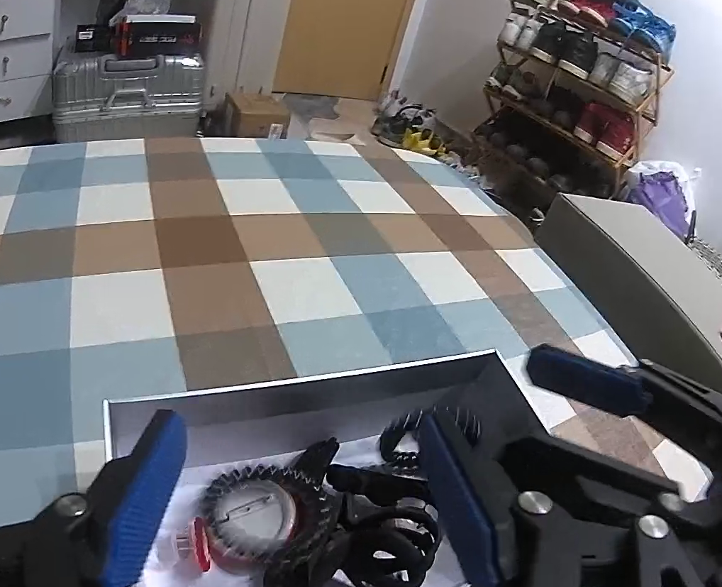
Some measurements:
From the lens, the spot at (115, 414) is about 132 mm away.
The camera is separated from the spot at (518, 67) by 1499 mm.
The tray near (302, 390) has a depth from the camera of 168 mm.
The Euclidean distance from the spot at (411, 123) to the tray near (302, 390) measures 1991 mm.
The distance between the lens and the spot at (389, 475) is 180 mm.
